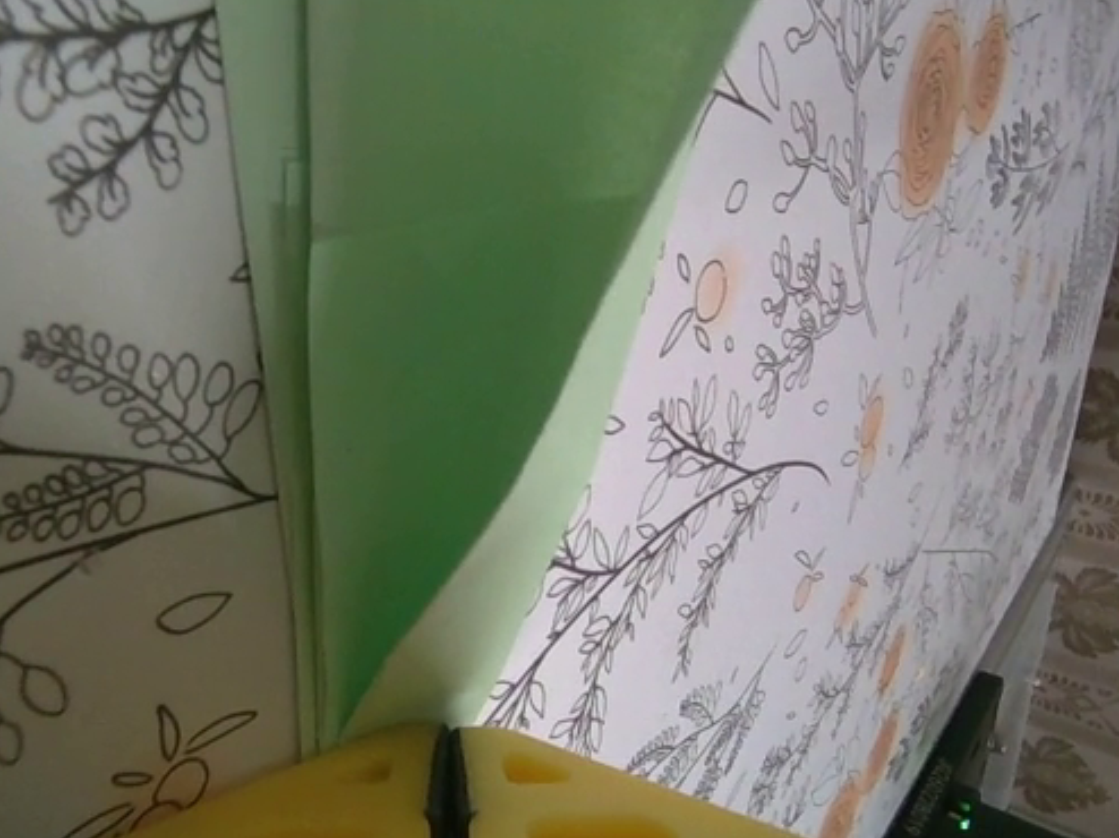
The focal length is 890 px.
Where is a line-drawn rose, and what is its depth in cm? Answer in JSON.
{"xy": [934, 82], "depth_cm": 17.8}
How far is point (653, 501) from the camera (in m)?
0.126
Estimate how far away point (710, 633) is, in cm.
15.2
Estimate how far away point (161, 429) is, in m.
0.065
